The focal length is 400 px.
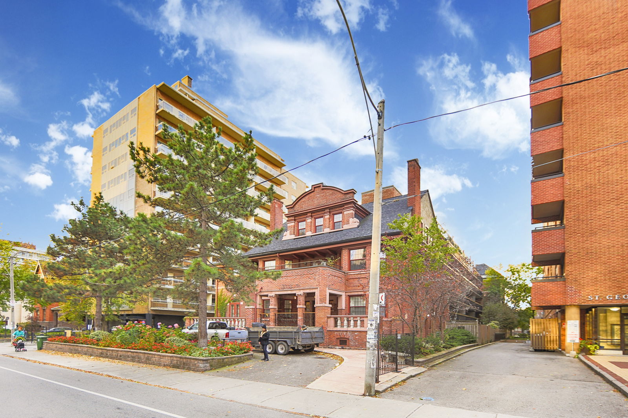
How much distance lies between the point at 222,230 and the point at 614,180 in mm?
20298

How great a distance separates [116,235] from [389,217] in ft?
64.8

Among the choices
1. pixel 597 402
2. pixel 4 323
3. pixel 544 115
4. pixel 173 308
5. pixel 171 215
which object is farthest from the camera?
pixel 4 323

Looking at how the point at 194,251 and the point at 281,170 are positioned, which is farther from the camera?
the point at 281,170

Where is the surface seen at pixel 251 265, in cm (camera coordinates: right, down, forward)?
(-304, 276, 1981)

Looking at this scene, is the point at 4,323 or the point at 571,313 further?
the point at 4,323

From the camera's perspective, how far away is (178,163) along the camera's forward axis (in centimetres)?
1859

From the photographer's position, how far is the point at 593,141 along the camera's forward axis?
2234 cm

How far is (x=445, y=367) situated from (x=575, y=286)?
390 inches

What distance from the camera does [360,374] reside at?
14.8 metres

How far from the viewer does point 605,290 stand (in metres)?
20.7

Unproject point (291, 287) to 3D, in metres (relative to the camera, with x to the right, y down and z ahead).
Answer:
(-1.62, 5.53, 28.58)

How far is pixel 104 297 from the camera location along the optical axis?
89.8 ft

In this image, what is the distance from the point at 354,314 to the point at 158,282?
1438cm

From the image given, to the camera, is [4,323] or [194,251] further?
[4,323]

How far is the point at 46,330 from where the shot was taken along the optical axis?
1919 inches

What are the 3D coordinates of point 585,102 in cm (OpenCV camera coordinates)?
(1541, -602, 2295)

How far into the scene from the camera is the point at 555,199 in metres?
23.5

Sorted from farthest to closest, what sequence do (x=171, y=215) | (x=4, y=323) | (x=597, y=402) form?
1. (x=4, y=323)
2. (x=171, y=215)
3. (x=597, y=402)

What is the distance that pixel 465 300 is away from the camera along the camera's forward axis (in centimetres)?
3534

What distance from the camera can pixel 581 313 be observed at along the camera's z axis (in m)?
23.5

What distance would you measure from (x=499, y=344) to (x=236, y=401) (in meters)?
29.3

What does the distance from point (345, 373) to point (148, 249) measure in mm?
10160
